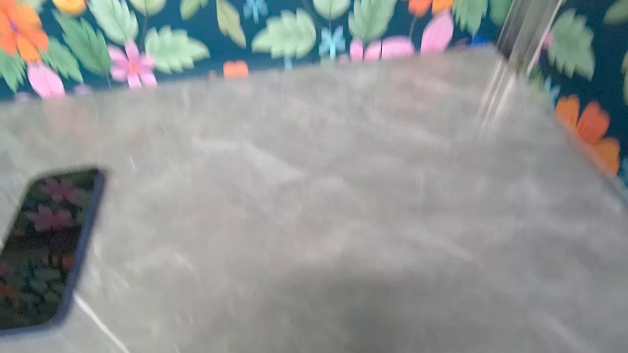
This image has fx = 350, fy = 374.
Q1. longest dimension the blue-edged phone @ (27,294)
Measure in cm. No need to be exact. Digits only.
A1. 14

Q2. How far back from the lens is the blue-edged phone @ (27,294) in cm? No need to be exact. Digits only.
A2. 26

